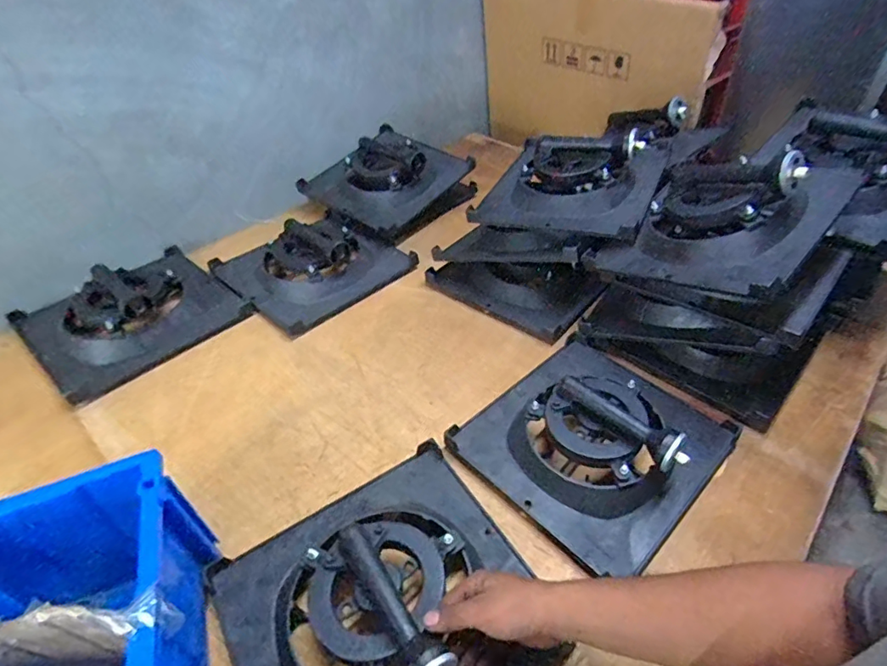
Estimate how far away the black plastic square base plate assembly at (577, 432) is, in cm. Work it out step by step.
Endpoints: (448, 429), (640, 574)
Actual span ≈ 33.6 cm
Span in the image = √((640 − 448)² + (574 − 429)²) = 241 px
Focal length ≈ 510 px
Distance from the camera = focal length × actual span / span in the image = 510 × 33.6 / 241 = 71.1 cm
